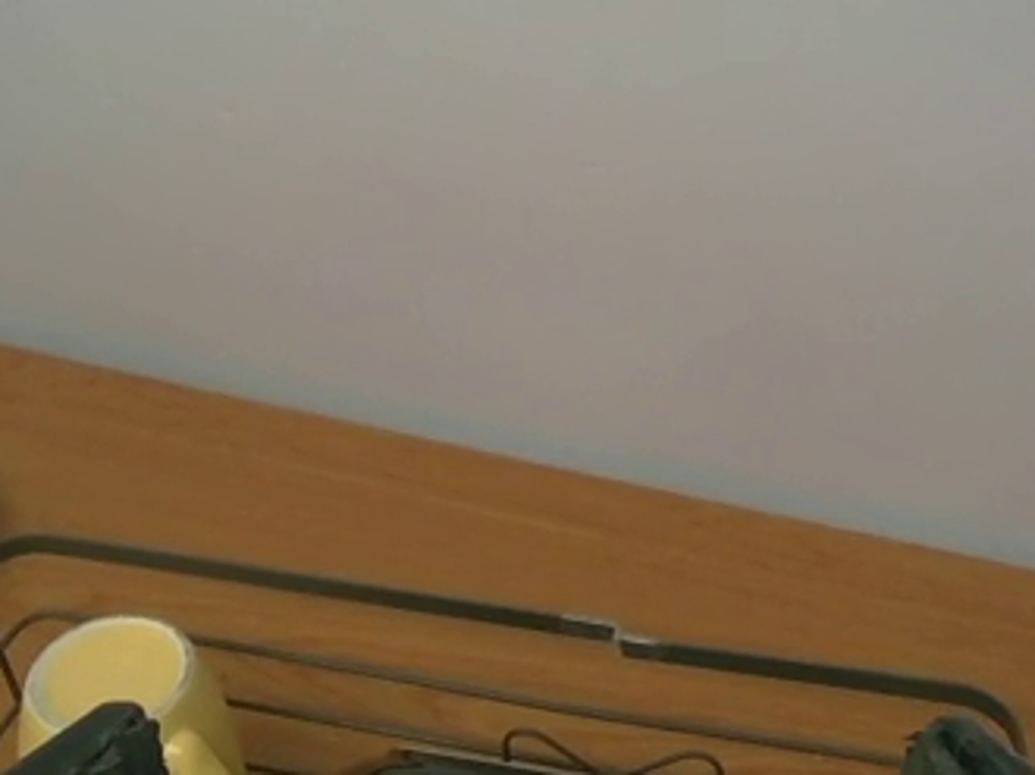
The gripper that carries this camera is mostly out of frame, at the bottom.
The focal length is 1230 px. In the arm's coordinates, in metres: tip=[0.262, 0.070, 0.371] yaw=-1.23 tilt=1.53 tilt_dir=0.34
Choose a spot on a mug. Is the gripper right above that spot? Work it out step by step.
Mug: at (123, 657)
Going straight down, the gripper lands: below the picture
Error right in the picture ≈ -0.138 m
Error up in the picture ≈ 0.247 m
Picture right, in the arm's axes = (cos(yaw), sin(yaw)) = (cos(-1.23), sin(-1.23)) = (0.334, -0.942)
Picture up, in the arm's axes = (-sin(yaw), cos(yaw)) = (0.942, 0.334)
Move = error right * picture right + error up * picture up = -0.138 * (0.334, -0.942) + 0.247 * (0.942, 0.334) = (0.187, 0.212) m
Goal = tip + move = (0.262, 0.070) + (0.187, 0.212) = (0.449, 0.282) m
Distance to move = sqrt(0.187^2 + 0.212^2) = 0.283 m
Lined up (within 0.02 m)? 0.283 >= 0.02, so no
